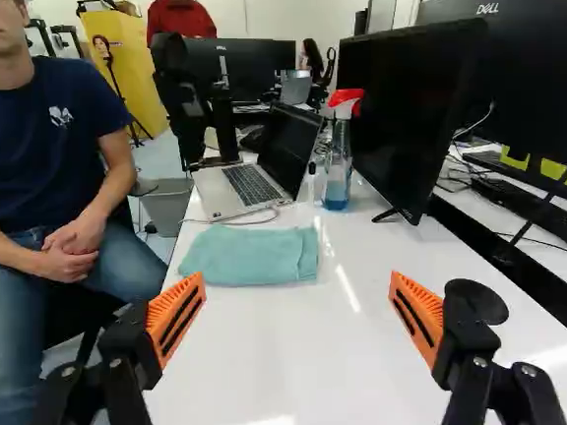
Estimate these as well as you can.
I want the one farther from the camera, the monitor at <403, 123> or the black disc at <475, 300>.
The monitor.

I want the one farther from the camera, the green towel at <253, 256> or point <55, 250>.
Point <55, 250>.

I want the one farther from the camera, the laptop at <256, 172> or the white table at <308, 384>.
The laptop.

I want the one farther from the camera, point <532, 303> or point <249, 377>.
Point <532, 303>.

I want the one farther from the camera, point <375, 362> or point <477, 299>.
Point <477, 299>.

I want the one farther from the camera, point <239, 379> or point <522, 64>.
Point <522, 64>.

